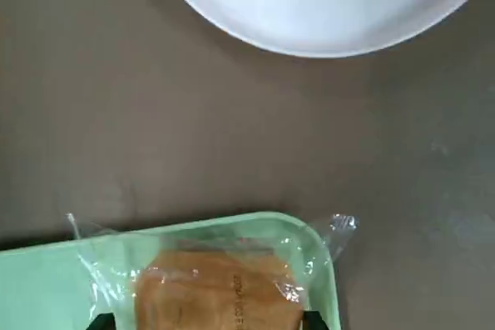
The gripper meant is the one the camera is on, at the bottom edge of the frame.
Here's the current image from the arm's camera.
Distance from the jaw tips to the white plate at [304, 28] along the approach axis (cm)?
2.2 cm
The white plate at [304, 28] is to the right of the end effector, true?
yes
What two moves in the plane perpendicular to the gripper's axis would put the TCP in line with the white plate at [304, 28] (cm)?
4.6 cm right and 14.0 cm up
